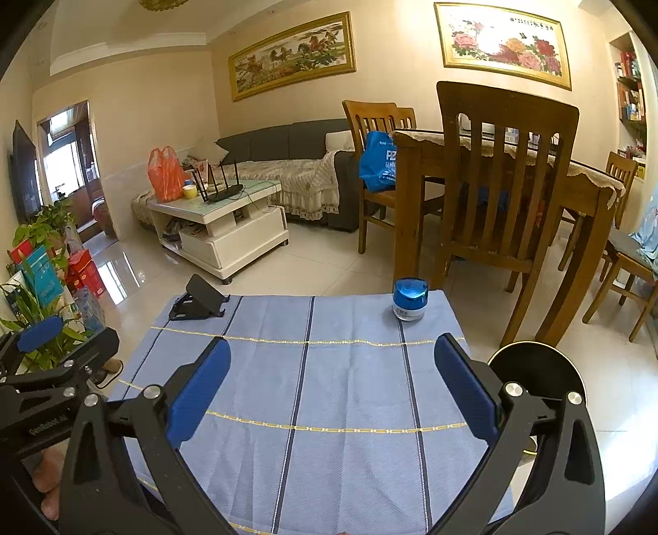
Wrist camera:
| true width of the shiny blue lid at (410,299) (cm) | 6 |
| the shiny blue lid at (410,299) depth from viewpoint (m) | 0.41 |
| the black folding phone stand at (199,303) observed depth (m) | 0.50 |
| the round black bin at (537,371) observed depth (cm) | 36 |
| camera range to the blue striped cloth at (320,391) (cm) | 32 |
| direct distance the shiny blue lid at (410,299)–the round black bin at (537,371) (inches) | 13 |
